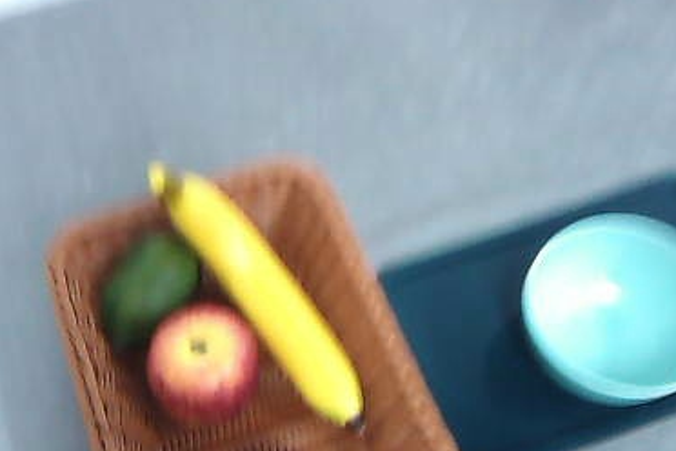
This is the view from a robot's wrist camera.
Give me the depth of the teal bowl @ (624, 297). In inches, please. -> 22.6 in.
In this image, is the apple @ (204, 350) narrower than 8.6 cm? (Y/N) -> Y.
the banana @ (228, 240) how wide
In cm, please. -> 4.1 cm.
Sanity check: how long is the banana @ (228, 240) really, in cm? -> 19.1 cm.
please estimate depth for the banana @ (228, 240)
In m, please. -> 0.528 m.
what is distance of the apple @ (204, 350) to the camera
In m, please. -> 0.484 m.
